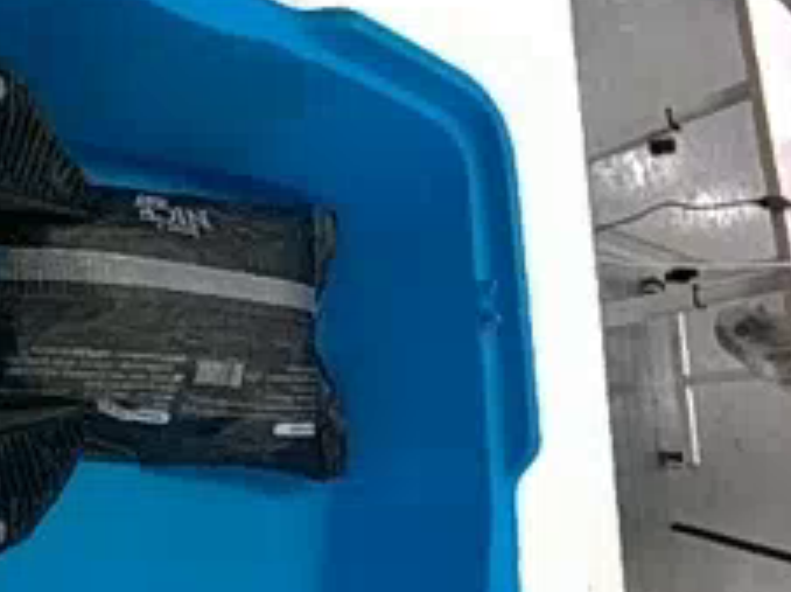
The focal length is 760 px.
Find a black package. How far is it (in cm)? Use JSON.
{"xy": [127, 310], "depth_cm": 20.5}
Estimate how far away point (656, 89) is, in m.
2.466
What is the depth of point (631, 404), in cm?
200.1
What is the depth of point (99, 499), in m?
0.216
